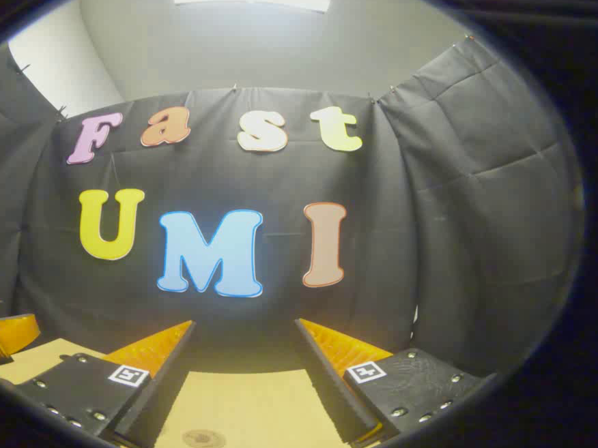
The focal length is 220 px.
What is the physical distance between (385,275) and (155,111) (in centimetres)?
93.1

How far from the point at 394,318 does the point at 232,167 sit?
2.388 feet

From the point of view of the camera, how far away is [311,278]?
0.596 metres

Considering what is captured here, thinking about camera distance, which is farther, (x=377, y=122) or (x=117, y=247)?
(x=377, y=122)

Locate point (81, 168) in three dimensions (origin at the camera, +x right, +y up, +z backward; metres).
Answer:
(-0.728, 0.251, -0.484)

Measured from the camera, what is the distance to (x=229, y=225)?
0.565 metres

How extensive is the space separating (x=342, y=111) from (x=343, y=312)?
2.302 ft

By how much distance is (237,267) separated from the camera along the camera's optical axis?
0.561m

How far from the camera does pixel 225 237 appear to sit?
0.561m

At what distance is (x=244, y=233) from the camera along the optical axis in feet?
1.869

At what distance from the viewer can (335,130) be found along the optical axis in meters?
0.635

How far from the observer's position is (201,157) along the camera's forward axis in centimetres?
56.0

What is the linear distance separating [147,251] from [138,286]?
130 mm

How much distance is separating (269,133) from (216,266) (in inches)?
17.47

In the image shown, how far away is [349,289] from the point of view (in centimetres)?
62.1

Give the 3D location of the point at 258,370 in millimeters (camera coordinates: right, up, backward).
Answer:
(-91, -510, -548)

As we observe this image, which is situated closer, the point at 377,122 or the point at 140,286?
the point at 140,286

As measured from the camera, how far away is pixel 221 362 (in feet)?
1.740

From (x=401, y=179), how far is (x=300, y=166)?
0.320 meters

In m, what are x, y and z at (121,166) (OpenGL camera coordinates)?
(-0.535, 0.222, -0.520)
